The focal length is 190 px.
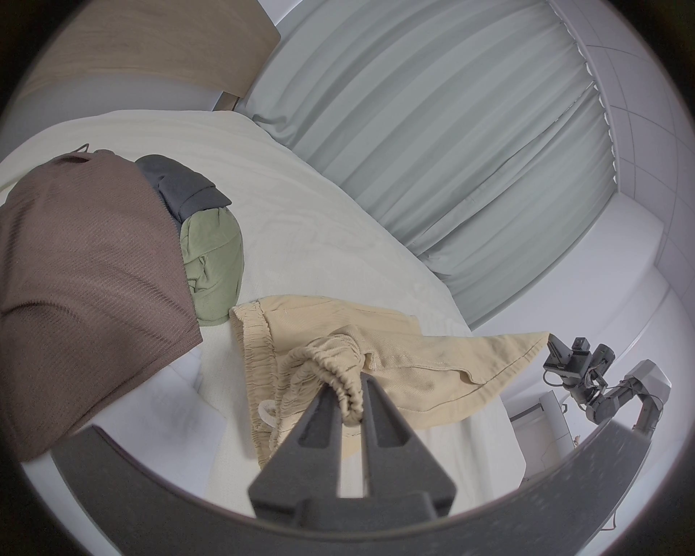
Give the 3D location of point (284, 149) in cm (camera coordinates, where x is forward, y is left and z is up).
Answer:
(77.0, 30.3, 62.3)

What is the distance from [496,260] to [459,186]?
0.778 meters

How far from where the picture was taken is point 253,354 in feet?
0.494

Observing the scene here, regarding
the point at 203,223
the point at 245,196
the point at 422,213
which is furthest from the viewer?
the point at 422,213

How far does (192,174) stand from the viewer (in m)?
0.185

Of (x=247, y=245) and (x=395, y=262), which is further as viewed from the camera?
(x=395, y=262)

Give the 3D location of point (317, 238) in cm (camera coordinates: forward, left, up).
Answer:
(41.9, 6.9, 9.1)

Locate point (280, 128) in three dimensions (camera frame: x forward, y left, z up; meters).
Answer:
(0.785, 0.350, 0.787)

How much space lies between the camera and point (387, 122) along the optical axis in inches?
31.16

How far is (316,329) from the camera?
0.717 feet

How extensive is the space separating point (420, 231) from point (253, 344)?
128.2 centimetres

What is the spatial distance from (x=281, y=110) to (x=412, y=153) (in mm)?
730

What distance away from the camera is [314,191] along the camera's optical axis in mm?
638

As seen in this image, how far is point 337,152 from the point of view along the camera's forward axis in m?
0.892

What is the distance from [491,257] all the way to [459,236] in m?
0.426

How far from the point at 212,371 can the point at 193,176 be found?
23.9cm

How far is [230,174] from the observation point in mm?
323

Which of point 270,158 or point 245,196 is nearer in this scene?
point 245,196

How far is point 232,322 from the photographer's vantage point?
17.5cm

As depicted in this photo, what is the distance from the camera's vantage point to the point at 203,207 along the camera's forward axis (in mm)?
173

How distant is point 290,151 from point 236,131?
381 mm

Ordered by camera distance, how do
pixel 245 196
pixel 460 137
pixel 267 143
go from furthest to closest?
pixel 460 137 → pixel 267 143 → pixel 245 196

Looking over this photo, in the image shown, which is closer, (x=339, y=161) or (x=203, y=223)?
(x=203, y=223)
